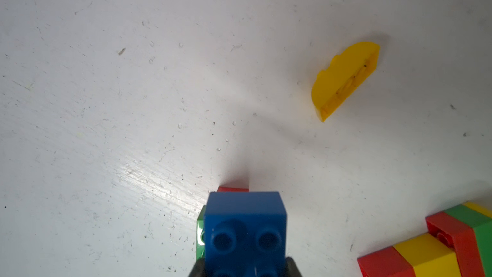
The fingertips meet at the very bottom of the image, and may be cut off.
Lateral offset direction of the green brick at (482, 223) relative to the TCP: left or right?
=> Right.
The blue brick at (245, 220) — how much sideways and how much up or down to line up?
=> 0 mm left, 29 mm up.
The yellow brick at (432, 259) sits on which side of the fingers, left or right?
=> Right.
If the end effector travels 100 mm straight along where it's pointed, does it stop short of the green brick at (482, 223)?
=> No.
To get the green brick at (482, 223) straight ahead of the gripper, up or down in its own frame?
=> Down.
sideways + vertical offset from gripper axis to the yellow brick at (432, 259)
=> 172 mm right, 89 mm down.
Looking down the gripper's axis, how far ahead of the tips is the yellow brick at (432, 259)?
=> 74 mm.
